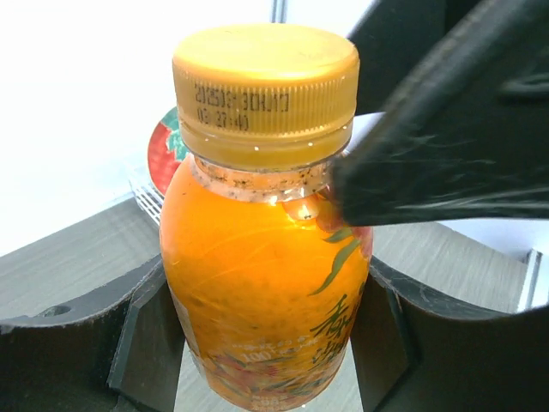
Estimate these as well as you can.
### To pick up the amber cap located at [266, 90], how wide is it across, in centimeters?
About 3.6 cm.

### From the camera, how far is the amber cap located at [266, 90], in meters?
About 0.058 m.

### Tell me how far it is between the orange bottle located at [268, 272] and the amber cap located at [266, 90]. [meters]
About 0.039 m.

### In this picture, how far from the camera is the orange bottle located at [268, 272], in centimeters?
About 7.6 cm.

